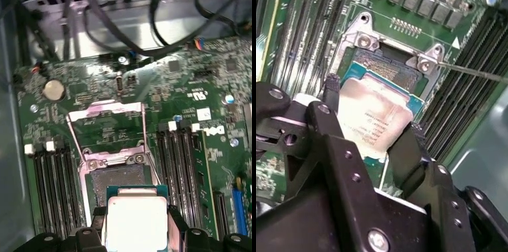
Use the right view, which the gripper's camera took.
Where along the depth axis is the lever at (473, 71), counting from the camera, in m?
0.20

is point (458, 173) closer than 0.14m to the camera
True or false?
false

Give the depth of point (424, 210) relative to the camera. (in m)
0.10

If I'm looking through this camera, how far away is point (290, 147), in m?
0.10

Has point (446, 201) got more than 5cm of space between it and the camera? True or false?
true

